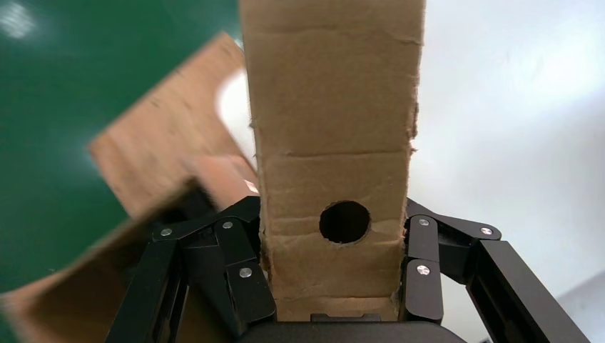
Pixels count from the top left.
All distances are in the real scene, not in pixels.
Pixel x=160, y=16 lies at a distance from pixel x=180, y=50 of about 5.8 cm.
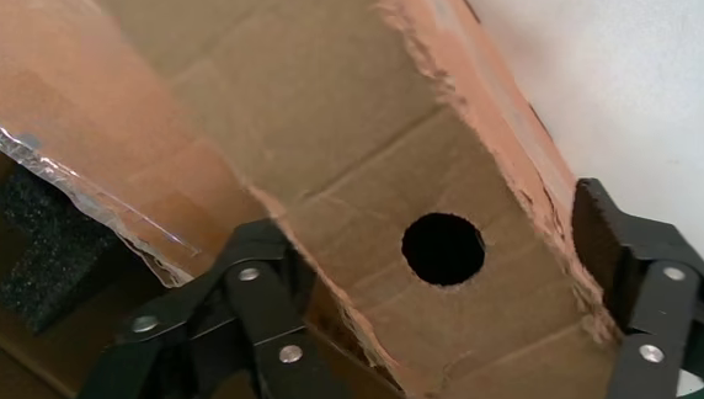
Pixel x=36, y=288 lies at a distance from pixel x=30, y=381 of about 7.0 cm.
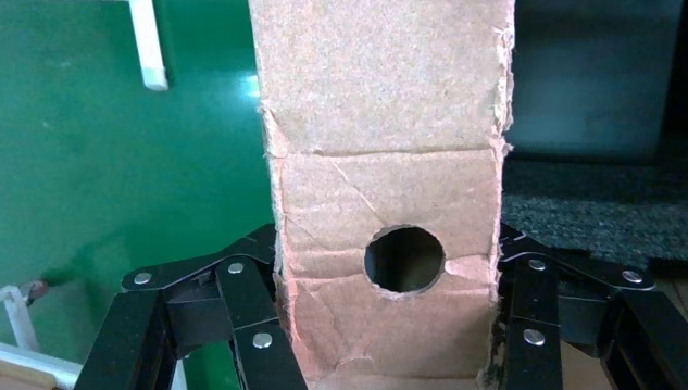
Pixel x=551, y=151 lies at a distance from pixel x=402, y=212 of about 35.0 cm.
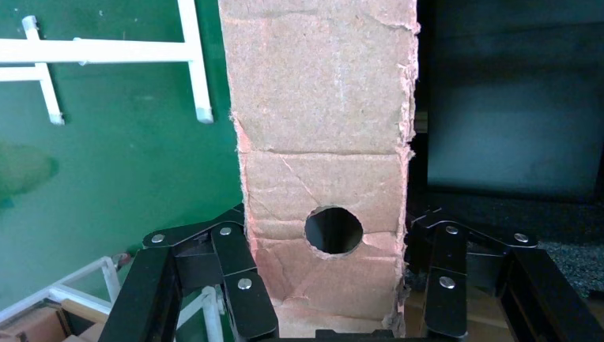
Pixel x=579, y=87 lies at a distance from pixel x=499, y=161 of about 9.5 cm.
